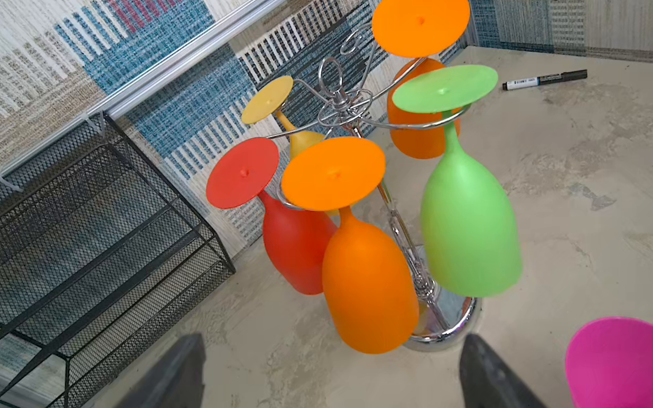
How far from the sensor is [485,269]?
0.301 m

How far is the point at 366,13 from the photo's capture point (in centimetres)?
74.4

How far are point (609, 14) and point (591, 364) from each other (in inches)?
26.33

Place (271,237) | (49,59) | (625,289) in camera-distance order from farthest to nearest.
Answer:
(49,59) → (625,289) → (271,237)

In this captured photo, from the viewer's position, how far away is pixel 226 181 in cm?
32.1

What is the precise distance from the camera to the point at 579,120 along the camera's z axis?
1.955 feet

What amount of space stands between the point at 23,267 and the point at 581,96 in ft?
3.202

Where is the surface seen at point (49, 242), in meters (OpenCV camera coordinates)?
(-0.433, 0.052, 0.575)

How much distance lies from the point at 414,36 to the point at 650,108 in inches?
21.26

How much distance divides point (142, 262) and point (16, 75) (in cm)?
34.0

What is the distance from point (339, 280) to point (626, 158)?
1.674 ft

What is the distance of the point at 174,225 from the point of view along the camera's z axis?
0.678 meters

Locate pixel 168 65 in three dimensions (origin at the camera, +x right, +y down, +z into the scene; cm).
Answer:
(-23.8, -19.8, 51.9)

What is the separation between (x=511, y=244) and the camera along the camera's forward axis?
305mm

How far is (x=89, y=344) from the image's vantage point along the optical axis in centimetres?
67.3

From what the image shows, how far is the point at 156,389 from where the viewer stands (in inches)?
3.10

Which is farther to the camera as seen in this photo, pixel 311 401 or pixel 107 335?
pixel 107 335

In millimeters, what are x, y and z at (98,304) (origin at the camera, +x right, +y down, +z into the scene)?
(-392, 157, 647)

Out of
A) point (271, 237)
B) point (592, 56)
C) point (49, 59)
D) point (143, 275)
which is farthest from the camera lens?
point (592, 56)

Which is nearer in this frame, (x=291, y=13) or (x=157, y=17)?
(x=157, y=17)

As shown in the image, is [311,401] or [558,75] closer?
[311,401]

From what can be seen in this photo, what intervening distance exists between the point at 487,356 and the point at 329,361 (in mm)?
482

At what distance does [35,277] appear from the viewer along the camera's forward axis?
58.6 cm
